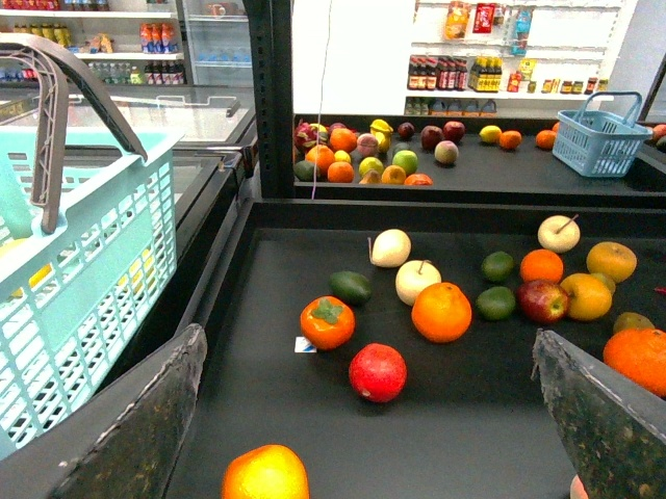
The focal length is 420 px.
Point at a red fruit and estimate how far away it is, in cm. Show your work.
Pixel: (377, 370)
Endpoints: (357, 394), (399, 352)
Size in the image = √((399 − 357)² + (394 − 352)²) = 59 px
True size ≈ 8.2 cm
Depth = focal length × true size / size in the image = 420 × 8.2 / 59 = 58.4 cm
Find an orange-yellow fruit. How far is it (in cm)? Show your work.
Pixel: (265, 473)
Endpoints: (225, 471), (306, 471)
Size in the image = 306 − 225 = 81 px
True size ≈ 8.9 cm
Depth = focal length × true size / size in the image = 420 × 8.9 / 81 = 46.1 cm
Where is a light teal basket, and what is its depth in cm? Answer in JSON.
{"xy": [73, 270], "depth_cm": 33.0}
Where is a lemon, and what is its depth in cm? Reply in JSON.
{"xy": [489, 134], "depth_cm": 168.1}
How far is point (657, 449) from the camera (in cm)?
6.7
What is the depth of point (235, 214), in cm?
92.9
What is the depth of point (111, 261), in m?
0.386
